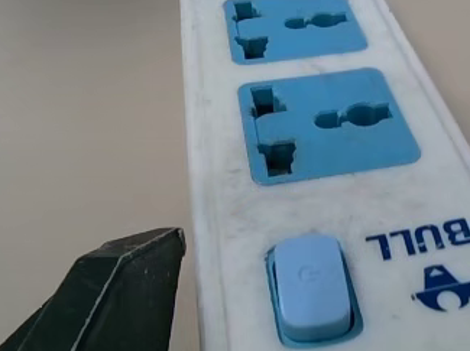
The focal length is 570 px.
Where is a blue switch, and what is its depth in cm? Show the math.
Pixel: (308, 275)
Endpoints: (300, 235), (322, 344)
Apparent size = sqrt((322 - 300)^2 + (344 - 235)^2) = 111 px
Physical size: about 1.7 cm
Depth = focal length * physical size / apparent size = 570 * 1.7 / 111 = 8.7 cm
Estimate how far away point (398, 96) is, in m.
0.119
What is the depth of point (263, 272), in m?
0.088
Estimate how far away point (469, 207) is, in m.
0.096
